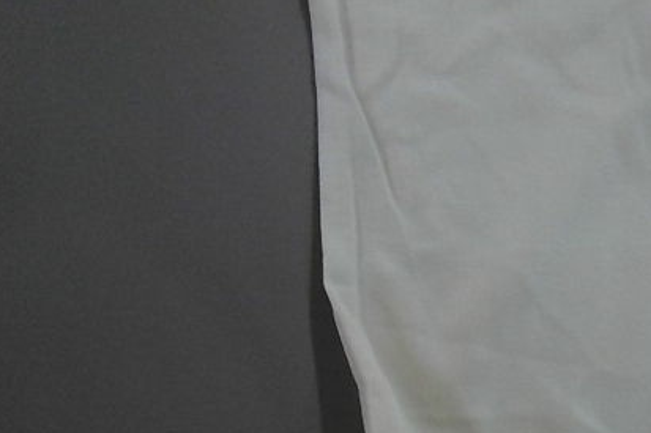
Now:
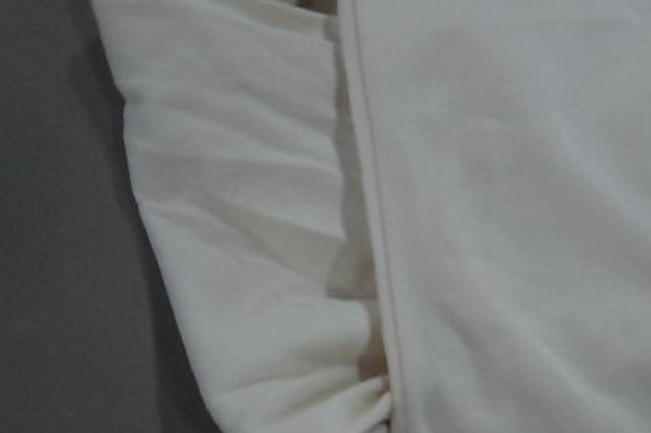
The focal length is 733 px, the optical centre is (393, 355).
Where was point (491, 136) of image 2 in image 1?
out of view
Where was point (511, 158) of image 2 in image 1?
out of view
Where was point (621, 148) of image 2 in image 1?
out of view
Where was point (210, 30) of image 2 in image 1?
out of view
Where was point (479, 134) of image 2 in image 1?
out of view
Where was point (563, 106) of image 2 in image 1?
out of view
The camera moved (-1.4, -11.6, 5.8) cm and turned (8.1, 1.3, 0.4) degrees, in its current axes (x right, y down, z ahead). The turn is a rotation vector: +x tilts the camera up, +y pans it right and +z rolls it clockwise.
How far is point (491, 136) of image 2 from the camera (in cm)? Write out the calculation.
Same point in image 1: out of view, so can't triangulate
Depth ≈ 19.1 cm
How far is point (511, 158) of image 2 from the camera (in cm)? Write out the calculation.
Same point in image 1: out of view, so can't triangulate
Depth ≈ 19.1 cm
